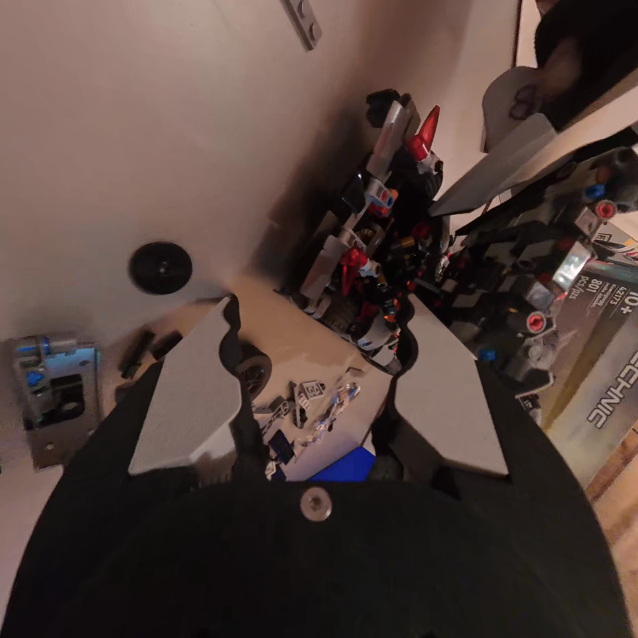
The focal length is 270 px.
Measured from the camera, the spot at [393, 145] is 5.2 inches away.
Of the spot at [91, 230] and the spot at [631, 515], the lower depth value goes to the spot at [91, 230].
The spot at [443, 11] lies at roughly 6.6 inches from the camera.
